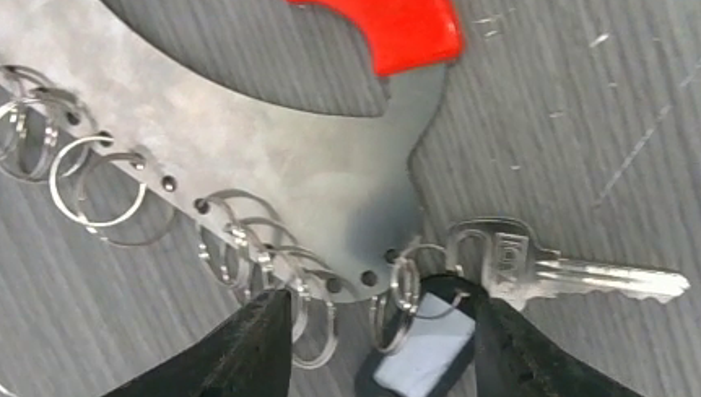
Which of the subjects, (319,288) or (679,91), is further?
(319,288)

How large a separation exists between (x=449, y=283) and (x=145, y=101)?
0.281 ft

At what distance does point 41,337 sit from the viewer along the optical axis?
8.35 inches

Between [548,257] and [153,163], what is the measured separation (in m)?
0.099

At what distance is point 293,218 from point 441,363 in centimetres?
5.1

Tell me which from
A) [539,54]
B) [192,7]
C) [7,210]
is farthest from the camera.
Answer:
[7,210]

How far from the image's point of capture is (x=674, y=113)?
0.139m

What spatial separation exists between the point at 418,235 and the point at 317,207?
25 mm

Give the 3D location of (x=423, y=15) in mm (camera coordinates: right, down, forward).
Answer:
(15, -38, 146)

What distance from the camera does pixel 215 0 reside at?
16.5 cm

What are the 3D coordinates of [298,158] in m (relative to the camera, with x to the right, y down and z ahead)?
(-0.012, -0.009, 0.168)

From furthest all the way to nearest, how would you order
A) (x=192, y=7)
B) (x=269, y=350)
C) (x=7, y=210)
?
(x=7, y=210), (x=192, y=7), (x=269, y=350)

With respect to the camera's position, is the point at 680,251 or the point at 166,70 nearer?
the point at 680,251

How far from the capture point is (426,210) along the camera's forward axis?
0.532ft

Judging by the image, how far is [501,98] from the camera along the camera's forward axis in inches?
5.89

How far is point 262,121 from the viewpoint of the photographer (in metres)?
0.168

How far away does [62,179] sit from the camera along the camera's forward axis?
0.633 feet

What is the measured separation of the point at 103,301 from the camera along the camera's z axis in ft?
0.657

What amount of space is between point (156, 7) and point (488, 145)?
8.4 cm

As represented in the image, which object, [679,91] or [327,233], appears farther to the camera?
[327,233]

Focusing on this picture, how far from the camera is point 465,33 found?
14.8cm

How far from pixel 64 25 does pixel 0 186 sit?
54 mm

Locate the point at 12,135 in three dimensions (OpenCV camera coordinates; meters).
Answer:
(-0.090, -0.017, 0.194)
